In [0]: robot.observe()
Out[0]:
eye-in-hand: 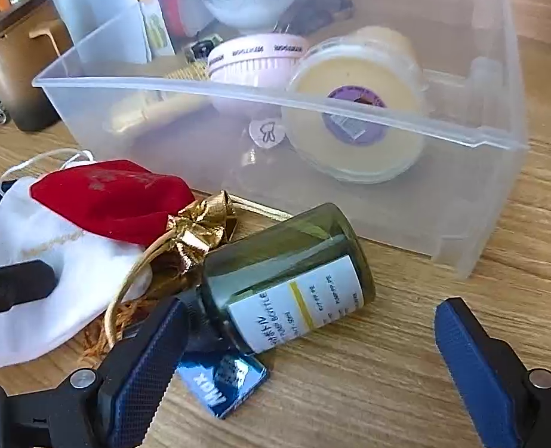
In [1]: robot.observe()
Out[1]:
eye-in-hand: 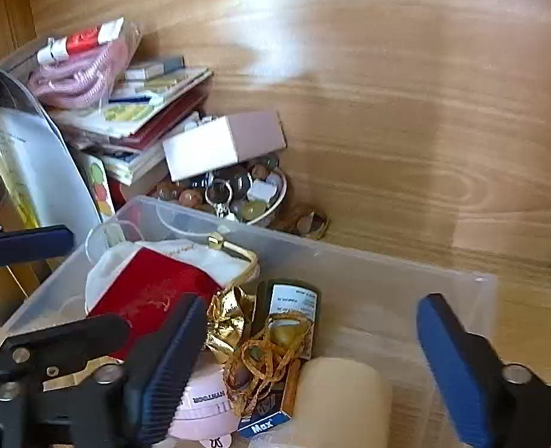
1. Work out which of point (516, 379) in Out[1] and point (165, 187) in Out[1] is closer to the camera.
point (516, 379) in Out[1]
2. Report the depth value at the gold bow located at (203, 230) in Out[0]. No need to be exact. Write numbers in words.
six inches
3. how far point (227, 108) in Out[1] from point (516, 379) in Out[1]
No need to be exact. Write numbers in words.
twelve inches
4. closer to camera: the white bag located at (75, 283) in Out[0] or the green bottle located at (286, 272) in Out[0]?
the green bottle
